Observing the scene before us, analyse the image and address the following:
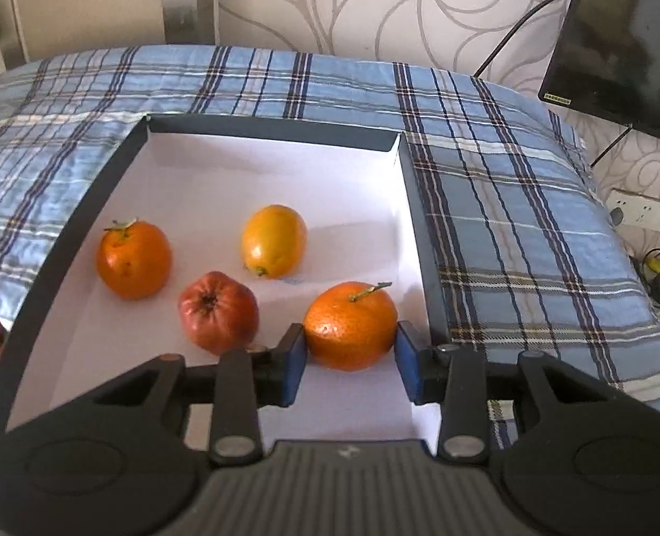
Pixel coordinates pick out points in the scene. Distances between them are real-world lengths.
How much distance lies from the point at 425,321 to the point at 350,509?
112mm

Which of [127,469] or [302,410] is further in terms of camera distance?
[302,410]

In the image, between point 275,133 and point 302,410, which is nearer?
point 302,410

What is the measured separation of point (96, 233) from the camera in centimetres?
18.4

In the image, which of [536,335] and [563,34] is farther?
[563,34]

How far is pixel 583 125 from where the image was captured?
1.686 ft

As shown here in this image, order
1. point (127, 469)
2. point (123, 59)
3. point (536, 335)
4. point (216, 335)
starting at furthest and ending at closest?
1. point (123, 59)
2. point (536, 335)
3. point (216, 335)
4. point (127, 469)

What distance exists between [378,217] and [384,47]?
0.369m

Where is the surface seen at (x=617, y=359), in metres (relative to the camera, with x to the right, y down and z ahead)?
(0.165, 0.057, 0.179)

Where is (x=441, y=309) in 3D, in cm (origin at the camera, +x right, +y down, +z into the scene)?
(4.4, 1.7, 15.2)

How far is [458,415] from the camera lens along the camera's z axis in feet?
0.220

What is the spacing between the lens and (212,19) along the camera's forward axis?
16.84 inches

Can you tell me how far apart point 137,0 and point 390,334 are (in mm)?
518

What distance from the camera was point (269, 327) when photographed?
0.179 m

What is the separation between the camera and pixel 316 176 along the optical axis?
0.779ft

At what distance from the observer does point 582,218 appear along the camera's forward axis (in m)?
0.252

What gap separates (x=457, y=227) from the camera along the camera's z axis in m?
0.235

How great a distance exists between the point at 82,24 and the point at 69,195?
14.73 inches

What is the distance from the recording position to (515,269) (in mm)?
217

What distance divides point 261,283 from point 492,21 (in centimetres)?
47.7

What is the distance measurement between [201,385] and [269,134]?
182mm

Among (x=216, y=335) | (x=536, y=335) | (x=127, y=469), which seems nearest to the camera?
(x=127, y=469)

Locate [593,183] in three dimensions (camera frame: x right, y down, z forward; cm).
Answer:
(28.0, -8.6, 34.1)
